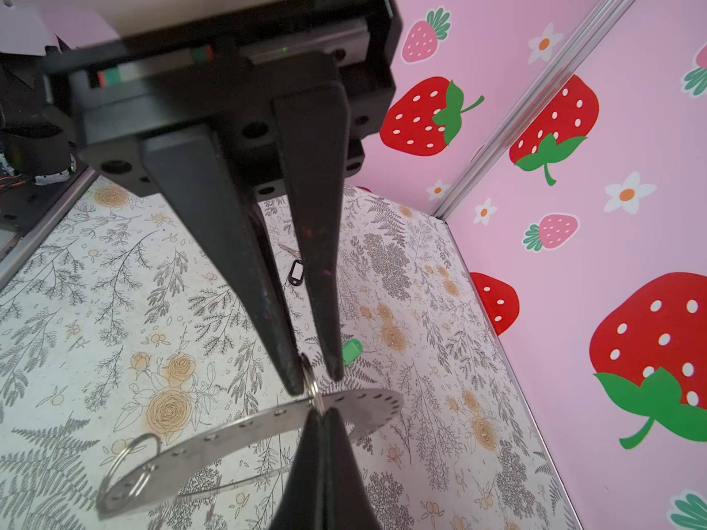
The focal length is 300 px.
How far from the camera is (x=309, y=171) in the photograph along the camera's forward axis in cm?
8.0

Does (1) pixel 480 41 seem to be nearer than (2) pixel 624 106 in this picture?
No

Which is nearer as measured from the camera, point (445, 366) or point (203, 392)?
point (203, 392)

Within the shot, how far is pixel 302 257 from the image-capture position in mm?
85

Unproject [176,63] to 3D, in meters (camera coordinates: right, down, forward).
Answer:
(-0.046, -0.049, 0.072)

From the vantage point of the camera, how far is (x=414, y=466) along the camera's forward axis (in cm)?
36.7

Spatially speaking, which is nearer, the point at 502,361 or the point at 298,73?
the point at 298,73

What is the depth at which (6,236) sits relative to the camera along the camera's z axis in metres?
0.288

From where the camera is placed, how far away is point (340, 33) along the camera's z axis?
8.5 cm

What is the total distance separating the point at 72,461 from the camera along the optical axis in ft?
0.730

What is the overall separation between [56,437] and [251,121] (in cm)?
31.3

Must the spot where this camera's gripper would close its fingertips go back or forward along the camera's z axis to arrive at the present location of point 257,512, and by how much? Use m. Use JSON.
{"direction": "forward", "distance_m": 0.170}

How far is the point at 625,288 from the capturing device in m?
0.482

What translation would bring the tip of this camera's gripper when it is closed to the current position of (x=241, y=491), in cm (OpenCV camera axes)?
(-9.3, 14.6, 17.3)

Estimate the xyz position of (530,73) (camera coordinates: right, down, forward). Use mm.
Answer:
(363, -371, 647)

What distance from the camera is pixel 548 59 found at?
63.2cm

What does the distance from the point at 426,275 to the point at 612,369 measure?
29.9cm

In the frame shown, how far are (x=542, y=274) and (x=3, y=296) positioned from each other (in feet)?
2.523

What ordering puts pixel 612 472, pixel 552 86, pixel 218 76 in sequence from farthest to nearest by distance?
1. pixel 552 86
2. pixel 612 472
3. pixel 218 76

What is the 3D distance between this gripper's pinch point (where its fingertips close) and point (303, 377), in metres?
0.015

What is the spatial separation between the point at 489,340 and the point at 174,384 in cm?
52.8

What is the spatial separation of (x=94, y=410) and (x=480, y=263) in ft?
2.354

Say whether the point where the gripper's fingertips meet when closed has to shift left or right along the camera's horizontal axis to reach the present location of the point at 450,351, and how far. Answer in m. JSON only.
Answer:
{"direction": "right", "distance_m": 0.171}

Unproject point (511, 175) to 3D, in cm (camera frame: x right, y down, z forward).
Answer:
(35.0, -19.0, 70.3)

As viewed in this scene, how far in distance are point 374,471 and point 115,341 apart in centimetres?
30.7

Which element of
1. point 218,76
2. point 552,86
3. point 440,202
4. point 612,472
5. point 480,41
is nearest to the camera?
point 218,76

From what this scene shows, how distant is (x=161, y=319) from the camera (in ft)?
1.049
